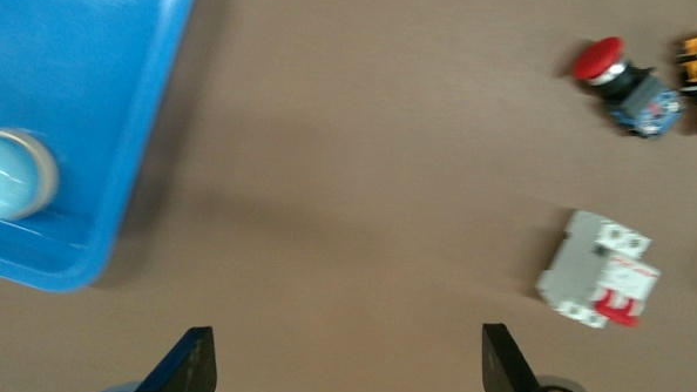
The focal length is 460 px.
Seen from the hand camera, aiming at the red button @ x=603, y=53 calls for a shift up.
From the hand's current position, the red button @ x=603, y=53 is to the right.
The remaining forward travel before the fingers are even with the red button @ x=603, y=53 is seventeen centimetres.
